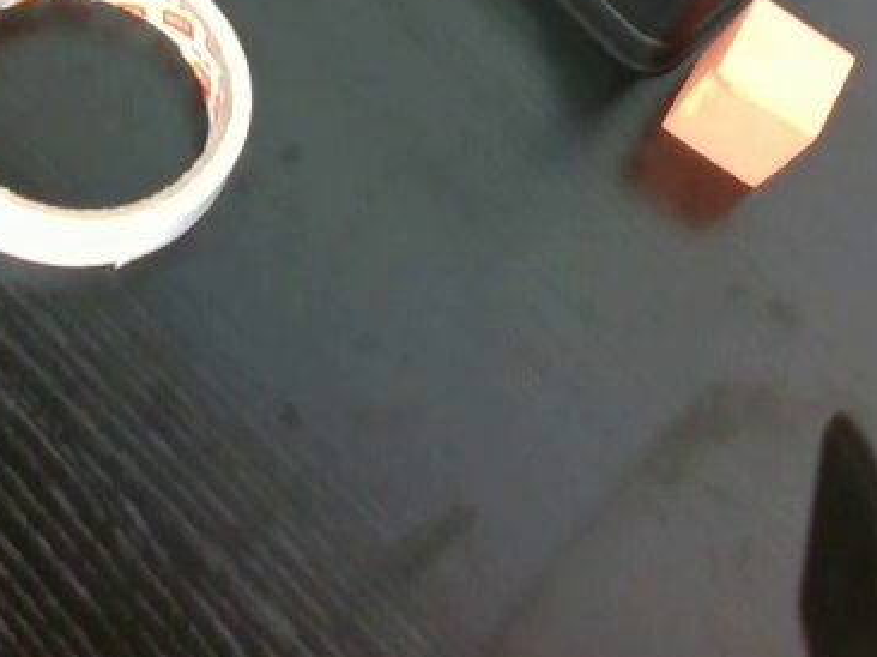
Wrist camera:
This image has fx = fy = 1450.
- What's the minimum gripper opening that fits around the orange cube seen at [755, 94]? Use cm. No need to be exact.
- About 4 cm
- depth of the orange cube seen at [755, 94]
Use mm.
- About 437 mm
